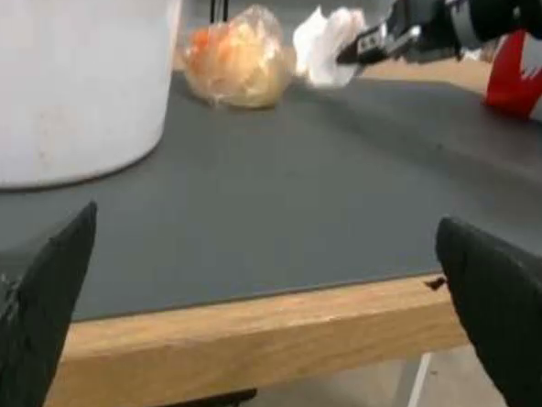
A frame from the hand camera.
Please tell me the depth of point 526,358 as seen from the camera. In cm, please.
9.5 centimetres
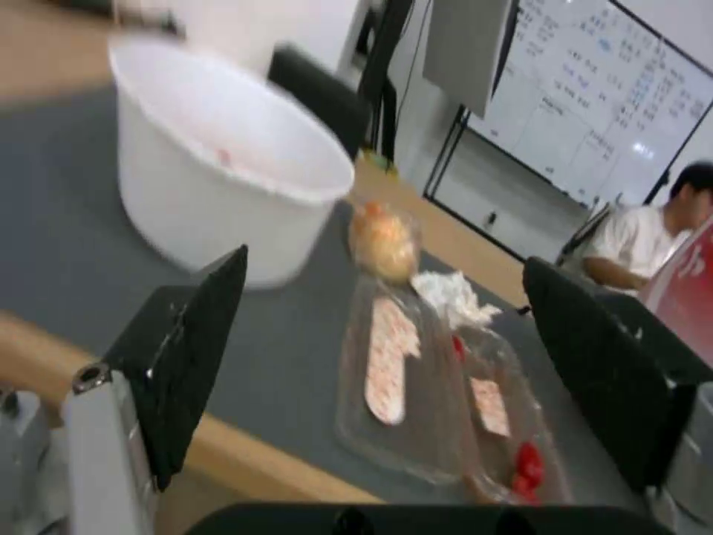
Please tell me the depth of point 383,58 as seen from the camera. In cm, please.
89.7 centimetres
